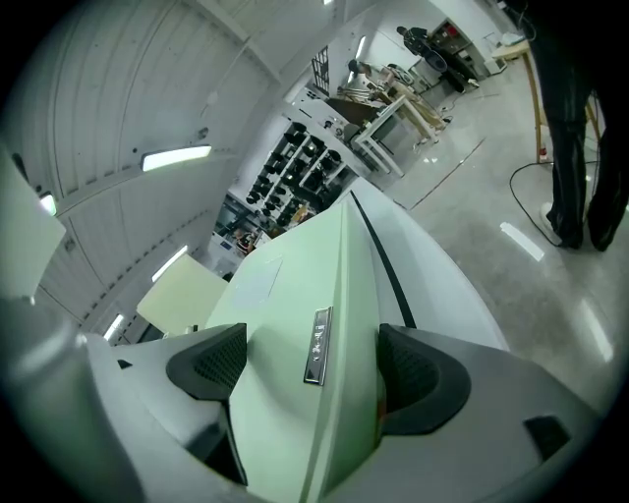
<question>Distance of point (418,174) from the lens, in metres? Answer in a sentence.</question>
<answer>The photo places point (418,174) at a depth of 1.45 m.</answer>
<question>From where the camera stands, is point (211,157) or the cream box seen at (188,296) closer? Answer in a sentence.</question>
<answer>Between point (211,157) and the cream box seen at (188,296), the one closer to the camera is the cream box seen at (188,296).</answer>
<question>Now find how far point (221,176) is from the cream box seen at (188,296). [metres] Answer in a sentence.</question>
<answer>Going straight from the cream box seen at (188,296) to point (221,176) covers 4.23 m.</answer>
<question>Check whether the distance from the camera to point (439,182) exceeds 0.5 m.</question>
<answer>yes</answer>
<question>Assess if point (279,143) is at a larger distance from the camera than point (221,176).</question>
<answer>no</answer>
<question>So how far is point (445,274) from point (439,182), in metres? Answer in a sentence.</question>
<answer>A string stretched from point (445,274) to point (439,182) would measure 1.68 m.</answer>
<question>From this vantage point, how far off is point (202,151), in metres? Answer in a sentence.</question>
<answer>From the viewpoint of this photo, point (202,151) is 1.70 m away.</answer>
